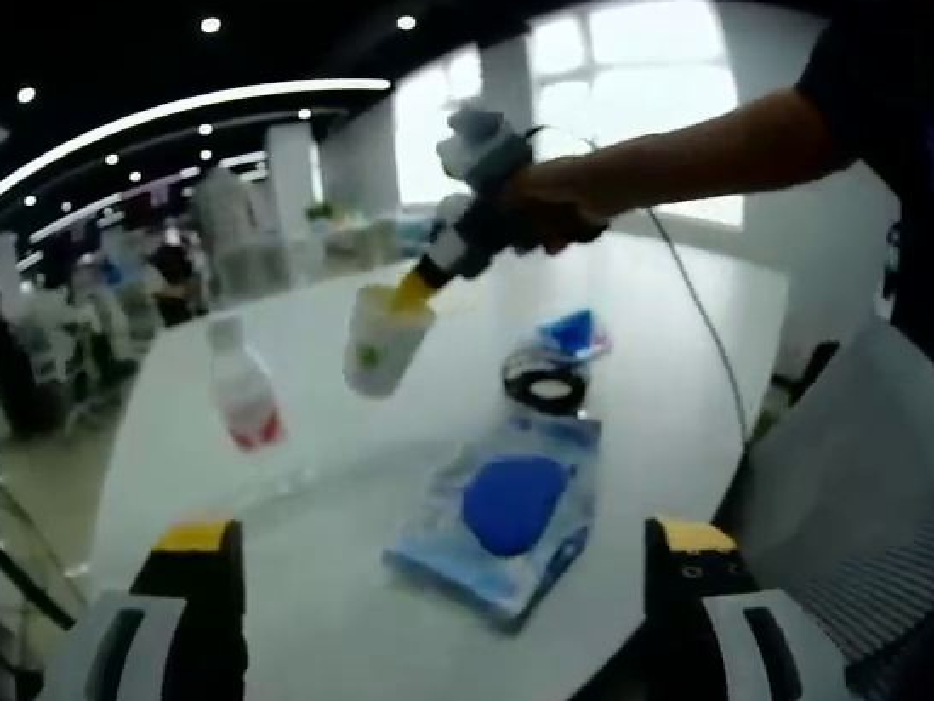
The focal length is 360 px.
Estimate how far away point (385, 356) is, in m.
0.298
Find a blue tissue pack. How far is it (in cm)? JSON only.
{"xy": [501, 523], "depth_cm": 25.8}
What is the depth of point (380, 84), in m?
3.545
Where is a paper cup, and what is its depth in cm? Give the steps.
Pixel: (383, 336)
Endpoints: (351, 328), (410, 359)
Span in the image = √((410 - 351)² + (359 - 328)²) = 67 px
Physical span ≈ 5.6 cm
Distance = focal length × physical span / span in the image = 360 × 5.6 / 67 = 30.1 cm
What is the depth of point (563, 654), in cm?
16.7
